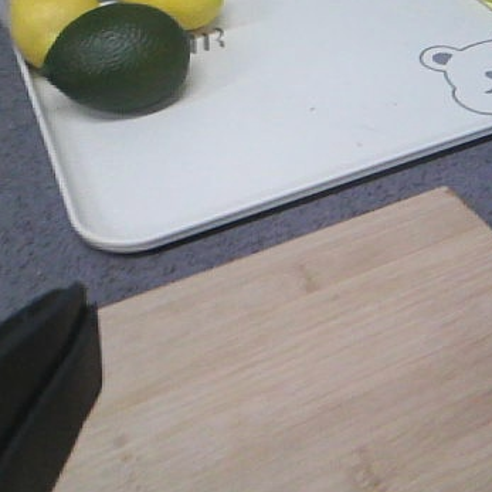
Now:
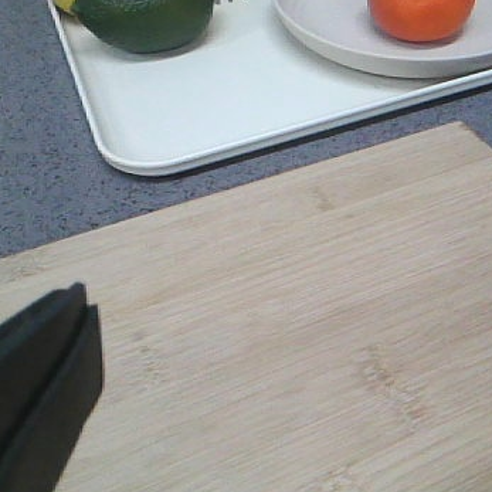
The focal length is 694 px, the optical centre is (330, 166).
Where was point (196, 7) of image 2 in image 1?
[171, 65]
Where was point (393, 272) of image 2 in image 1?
[382, 361]
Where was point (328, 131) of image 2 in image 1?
[311, 194]
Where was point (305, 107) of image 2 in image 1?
[287, 168]
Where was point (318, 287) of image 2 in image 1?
[305, 380]
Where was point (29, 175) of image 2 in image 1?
[1, 252]
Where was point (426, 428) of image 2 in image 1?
out of view
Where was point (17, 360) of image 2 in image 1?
on the gripper
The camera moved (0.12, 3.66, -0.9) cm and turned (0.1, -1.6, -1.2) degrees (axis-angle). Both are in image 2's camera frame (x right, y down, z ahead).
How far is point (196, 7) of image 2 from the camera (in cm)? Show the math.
In image 1: (171, 65)
Lens distortion: small
Without the rotation = (171, 65) rotated by (-0.1, 1.6, 1.2) degrees = (193, 64)
Disparity in y = 64 - 7 = 57 px
Pixels from centre = 64 - 166 = -102 px
Depth = (focal length * move down - pixels from centre * move ahead) / disparity = (694 * 3.66 - (-102) * (-0.9)) / 57 = (2540.04 - 91.8) / 57 = 2448.24 / 57 = 43.0 cm
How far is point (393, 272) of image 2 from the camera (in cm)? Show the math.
In image 1: (382, 361)
Lens distortion: small
Without the rotation = (382, 361) rotated by (-0.1, 1.6, 1.2) degrees = (397, 364)
Disparity in y = 364 - 272 = 92 px
Pixels from centre = 364 - 166 = 198 px
Depth = (focal length * move down - pixels from centre * move ahead) / disparity = (694 * 3.66 - 198 * (-0.9)) / 92 = (2540.04 - (-178.2)) / 92 = 2718.24 / 92 = 29.5 cm
